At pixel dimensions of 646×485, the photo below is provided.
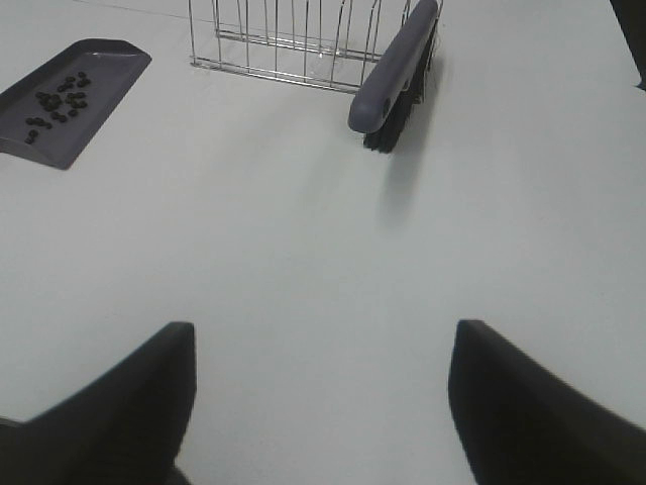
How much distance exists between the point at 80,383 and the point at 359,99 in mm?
289

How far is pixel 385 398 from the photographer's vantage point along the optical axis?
36.5cm

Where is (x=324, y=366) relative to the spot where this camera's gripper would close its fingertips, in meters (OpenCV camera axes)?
(0.001, 0.074, 0.259)

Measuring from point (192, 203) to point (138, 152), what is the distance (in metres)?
0.099

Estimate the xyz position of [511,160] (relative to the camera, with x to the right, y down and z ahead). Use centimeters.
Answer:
(20.9, -7.2, 56.3)

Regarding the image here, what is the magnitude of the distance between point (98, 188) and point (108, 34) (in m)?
0.310

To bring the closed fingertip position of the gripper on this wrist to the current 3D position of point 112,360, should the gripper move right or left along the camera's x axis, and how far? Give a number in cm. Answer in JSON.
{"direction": "left", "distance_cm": 15.4}

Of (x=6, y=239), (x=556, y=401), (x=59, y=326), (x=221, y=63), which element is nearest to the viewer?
(x=556, y=401)

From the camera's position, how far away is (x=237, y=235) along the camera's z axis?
0.462m

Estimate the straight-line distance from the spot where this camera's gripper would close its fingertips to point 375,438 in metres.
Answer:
0.255

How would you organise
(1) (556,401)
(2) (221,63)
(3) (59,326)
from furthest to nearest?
(2) (221,63) > (3) (59,326) > (1) (556,401)

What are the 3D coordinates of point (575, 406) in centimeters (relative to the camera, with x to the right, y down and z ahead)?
(4.1, 2.9, 8.2)

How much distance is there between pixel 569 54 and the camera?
2.411 feet

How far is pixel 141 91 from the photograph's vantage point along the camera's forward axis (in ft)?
1.999

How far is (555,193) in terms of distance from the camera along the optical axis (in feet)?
1.734

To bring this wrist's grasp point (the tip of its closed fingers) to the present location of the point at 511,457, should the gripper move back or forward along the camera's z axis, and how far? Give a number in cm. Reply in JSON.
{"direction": "back", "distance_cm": 3.0}

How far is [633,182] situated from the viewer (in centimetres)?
54.8

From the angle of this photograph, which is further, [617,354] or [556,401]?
[617,354]

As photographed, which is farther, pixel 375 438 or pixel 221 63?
pixel 221 63

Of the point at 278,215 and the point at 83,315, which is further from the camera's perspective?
the point at 278,215

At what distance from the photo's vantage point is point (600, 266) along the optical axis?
0.463 metres

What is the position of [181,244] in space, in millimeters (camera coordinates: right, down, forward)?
(-127, 17, 452)

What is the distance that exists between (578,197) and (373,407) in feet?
1.062

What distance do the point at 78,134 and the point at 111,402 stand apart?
530mm

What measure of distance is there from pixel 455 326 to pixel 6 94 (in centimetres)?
53.1

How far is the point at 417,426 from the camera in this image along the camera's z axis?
1.157ft

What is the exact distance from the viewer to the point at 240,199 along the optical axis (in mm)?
495
